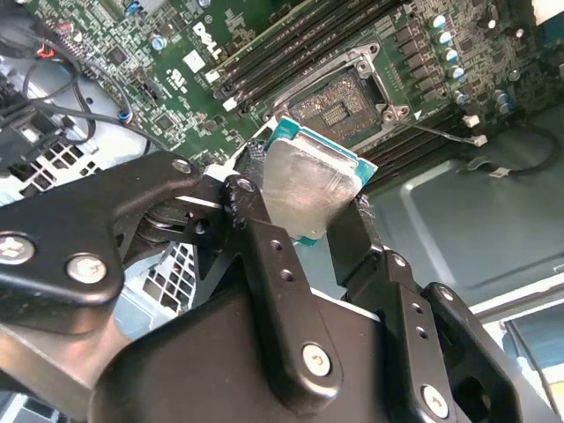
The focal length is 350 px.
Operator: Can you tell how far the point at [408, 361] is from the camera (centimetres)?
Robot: 7.3
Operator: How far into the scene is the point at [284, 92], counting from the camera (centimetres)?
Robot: 27.2
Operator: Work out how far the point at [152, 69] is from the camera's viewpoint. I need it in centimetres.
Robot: 26.5
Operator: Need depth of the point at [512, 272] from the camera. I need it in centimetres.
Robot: 20.7
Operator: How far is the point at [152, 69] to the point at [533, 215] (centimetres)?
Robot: 28.9
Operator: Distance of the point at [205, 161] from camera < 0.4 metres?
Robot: yep
